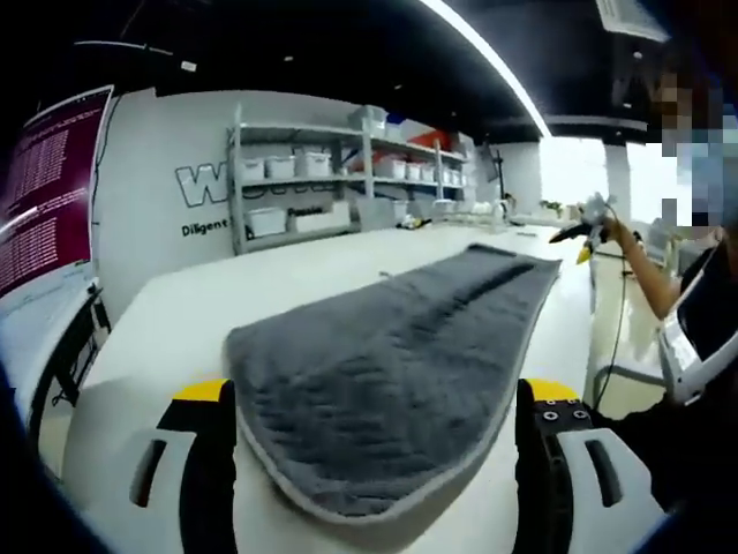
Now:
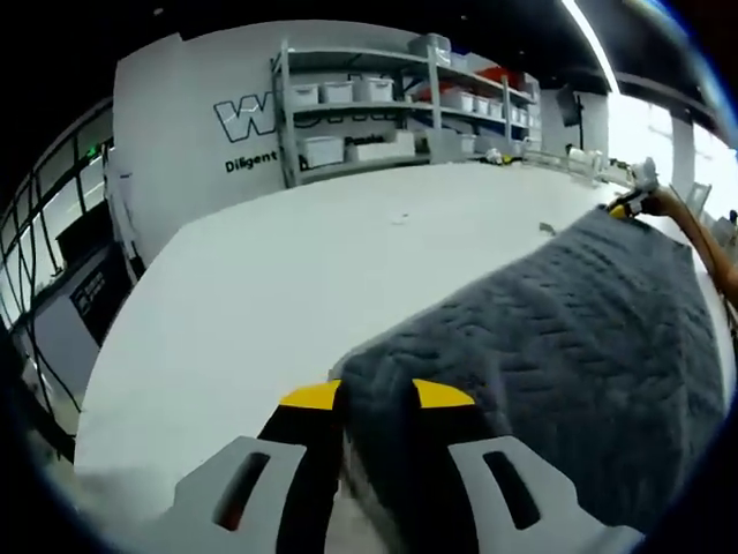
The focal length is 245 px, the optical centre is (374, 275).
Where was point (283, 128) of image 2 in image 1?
[233, 198]
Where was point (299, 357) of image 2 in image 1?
[218, 331]
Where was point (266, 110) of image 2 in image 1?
[220, 179]
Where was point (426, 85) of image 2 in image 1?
[360, 158]
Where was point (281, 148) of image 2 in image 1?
[231, 217]
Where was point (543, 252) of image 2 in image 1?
[368, 287]
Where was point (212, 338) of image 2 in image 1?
[181, 329]
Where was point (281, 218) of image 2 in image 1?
[222, 279]
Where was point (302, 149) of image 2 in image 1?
[248, 220]
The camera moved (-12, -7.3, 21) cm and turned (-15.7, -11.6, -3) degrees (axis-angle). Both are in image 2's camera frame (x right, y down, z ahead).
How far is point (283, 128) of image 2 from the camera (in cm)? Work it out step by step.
In image 1: (233, 198)
Lens distortion: too large to triangulate
Estimated depth ≈ 196.7 cm
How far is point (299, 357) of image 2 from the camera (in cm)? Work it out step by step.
In image 1: (218, 331)
Lens distortion: too large to triangulate
Estimated depth ≈ 15.2 cm
